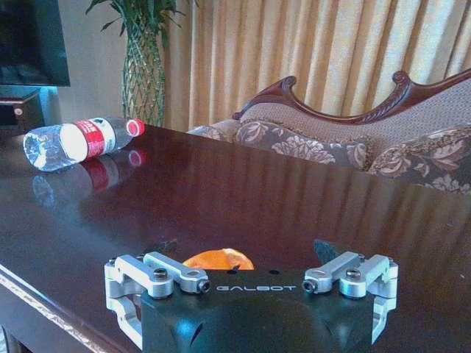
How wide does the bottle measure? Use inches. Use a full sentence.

A grasp on the bottle requires a jaw opening of about 2.4 in.

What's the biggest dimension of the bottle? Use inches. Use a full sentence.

Physically, the bottle is about 8.0 in in length.

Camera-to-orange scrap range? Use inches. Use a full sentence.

The distance between the lens and the orange scrap is 9.1 in.

